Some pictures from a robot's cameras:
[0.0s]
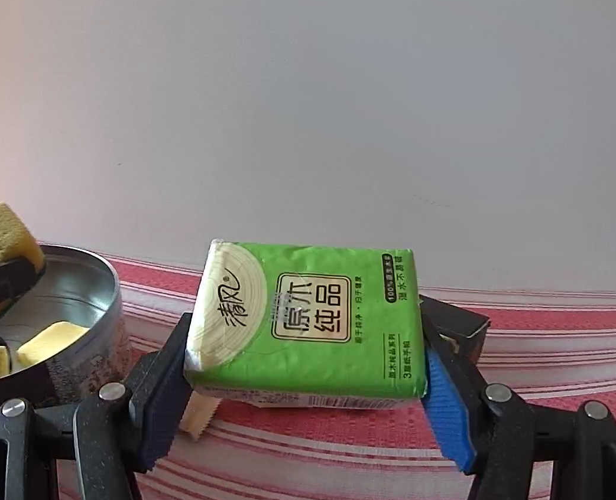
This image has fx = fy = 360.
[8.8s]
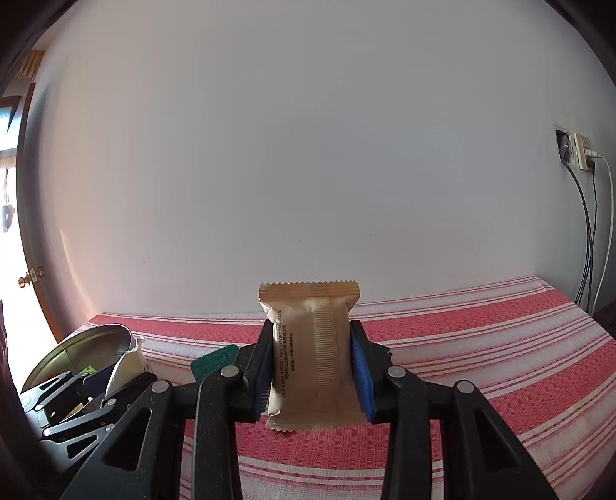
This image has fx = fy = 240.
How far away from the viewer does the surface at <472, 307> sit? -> About 0.292 meters
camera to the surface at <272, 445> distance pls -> About 0.162 meters
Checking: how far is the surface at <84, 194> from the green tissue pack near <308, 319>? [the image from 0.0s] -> About 0.533 meters
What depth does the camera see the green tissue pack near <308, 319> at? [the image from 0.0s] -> About 0.100 meters
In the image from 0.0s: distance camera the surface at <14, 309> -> About 0.305 meters
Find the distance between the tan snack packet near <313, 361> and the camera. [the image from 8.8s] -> About 0.093 meters
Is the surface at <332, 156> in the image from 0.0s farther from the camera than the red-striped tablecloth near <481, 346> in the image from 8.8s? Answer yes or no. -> Yes
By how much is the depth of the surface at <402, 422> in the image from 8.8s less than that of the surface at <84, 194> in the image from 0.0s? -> 0.438 meters
